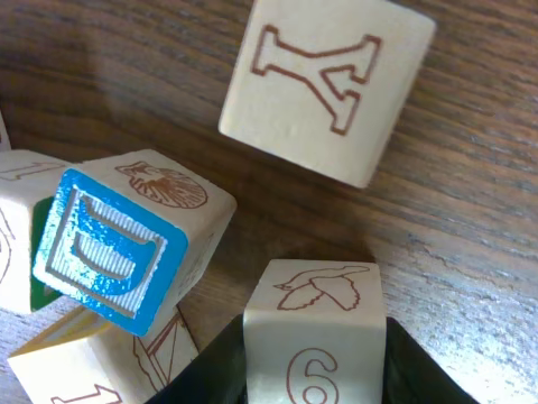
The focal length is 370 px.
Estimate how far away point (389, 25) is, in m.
0.060
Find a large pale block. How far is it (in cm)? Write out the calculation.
Pixel: (332, 54)
Endpoints: (242, 42), (401, 106)
Apparent size = √((401 - 242)² + (106 - 42)²) = 171 px
Physical size ≈ 3.0 cm
Distance from the camera = focal length · physical size / apparent size = 370 · 3.0 / 171 = 6.5 cm
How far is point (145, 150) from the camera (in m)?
0.099
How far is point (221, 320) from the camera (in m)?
0.114
